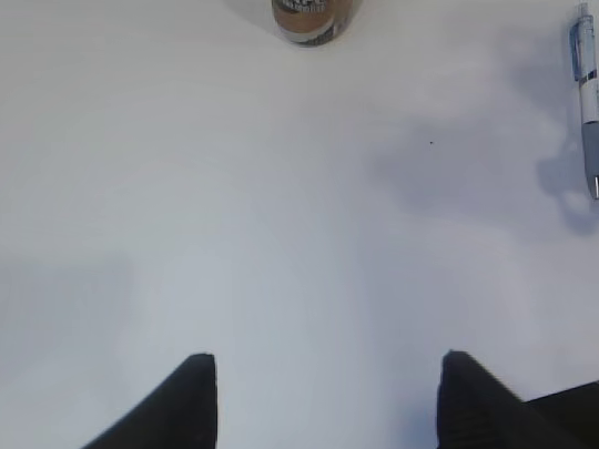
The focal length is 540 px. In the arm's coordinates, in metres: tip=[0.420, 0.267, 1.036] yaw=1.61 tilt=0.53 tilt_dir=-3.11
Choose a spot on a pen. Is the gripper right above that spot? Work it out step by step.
Pen: at (581, 32)
Where the gripper would land: (319, 353)
Gap right in the picture ≈ 0.190 m
Gap up in the picture ≈ 0.234 m
Picture right, in the arm's axes = (cos(yaw), sin(yaw)) = (cos(1.61), sin(1.61)) = (-0.039, 0.999)
Picture up, in the arm's axes = (-sin(yaw), cos(yaw)) = (-0.999, -0.039)
Move = gap right · picture right + gap up · picture up = 0.190 · (-0.039, 0.999) + 0.234 · (-0.999, -0.039) = (-0.241, 0.181) m
New position = tip + move = (0.420, 0.267) + (-0.241, 0.181) = (0.179, 0.448) m
Length of the move = √((-0.241)² + 0.181²) = 0.301 m
Lined up (within 0.02 m)? 0.301 ≥ 0.02, so no
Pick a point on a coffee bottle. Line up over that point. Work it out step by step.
Coffee bottle: at (311, 22)
Where the gripper would land: (319, 353)
Gap right in the picture ≈ -0.008 m
Gap up in the picture ≈ 0.223 m
Picture right, in the arm's axes = (cos(yaw), sin(yaw)) = (cos(1.61), sin(1.61)) = (-0.039, 0.999)
Picture up, in the arm's axes = (-sin(yaw), cos(yaw)) = (-0.999, -0.039)
Move = gap right · picture right + gap up · picture up = -0.008 · (-0.039, 0.999) + 0.223 · (-0.999, -0.039) = (-0.222, -0.017) m
New position = tip + move = (0.420, 0.267) + (-0.222, -0.017) = (0.198, 0.250) m
Length of the move = √((-0.222)² + (-0.017)²) = 0.223 m
Lined up to begin with (within 0.02 m)? 0.223 ≥ 0.02, so no
